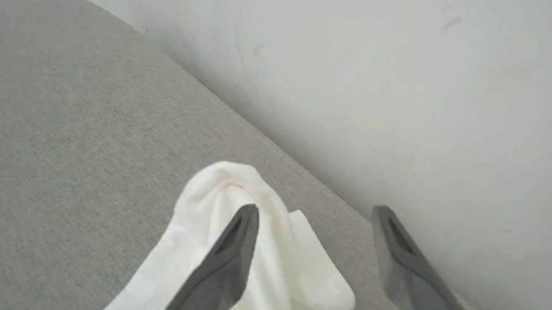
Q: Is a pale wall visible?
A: Yes
